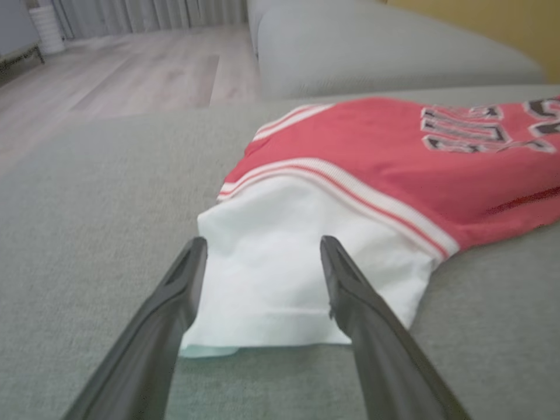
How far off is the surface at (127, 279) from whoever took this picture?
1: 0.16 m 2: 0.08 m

1

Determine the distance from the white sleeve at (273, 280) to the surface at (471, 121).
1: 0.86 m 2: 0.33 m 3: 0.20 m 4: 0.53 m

3

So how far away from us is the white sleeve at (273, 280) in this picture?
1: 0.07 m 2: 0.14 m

2

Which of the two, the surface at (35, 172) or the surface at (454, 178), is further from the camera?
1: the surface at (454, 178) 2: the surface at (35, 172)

2

